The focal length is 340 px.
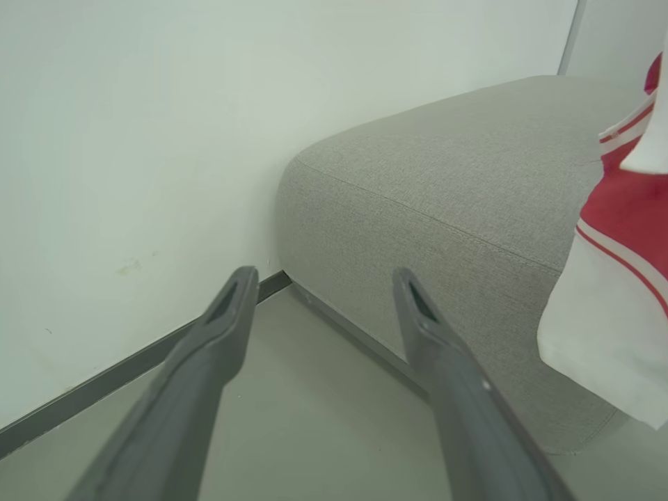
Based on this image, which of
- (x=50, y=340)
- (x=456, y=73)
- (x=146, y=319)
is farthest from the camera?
(x=456, y=73)

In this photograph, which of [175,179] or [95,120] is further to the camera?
[175,179]

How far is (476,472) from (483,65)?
1.154 metres

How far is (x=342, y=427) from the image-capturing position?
0.500 meters

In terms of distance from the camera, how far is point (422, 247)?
1.282 feet

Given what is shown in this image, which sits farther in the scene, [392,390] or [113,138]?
[392,390]

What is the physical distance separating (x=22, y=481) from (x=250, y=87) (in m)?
0.656

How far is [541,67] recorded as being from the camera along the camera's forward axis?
4.047ft

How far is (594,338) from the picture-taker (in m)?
0.242

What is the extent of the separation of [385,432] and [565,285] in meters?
0.362

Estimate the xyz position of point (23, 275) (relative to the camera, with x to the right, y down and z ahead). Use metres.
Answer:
(-0.388, 0.031, 0.390)

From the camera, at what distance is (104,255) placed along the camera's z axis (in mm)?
453

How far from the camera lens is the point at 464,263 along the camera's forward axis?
14.26 inches

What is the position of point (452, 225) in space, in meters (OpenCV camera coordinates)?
(0.132, -0.027, 0.376)

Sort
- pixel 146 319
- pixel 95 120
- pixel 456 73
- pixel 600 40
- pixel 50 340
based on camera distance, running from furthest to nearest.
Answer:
pixel 600 40 → pixel 456 73 → pixel 146 319 → pixel 50 340 → pixel 95 120

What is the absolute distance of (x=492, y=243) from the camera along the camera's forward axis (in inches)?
13.84

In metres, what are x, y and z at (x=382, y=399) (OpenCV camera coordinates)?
(0.080, 0.245, 0.539)

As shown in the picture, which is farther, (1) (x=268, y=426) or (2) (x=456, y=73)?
(2) (x=456, y=73)

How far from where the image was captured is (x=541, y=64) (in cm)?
122.3

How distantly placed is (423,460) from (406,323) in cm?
46.7

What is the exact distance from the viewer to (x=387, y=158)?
472mm

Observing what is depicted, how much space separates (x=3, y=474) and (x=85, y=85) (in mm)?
544

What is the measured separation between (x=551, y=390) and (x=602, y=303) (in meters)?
0.147
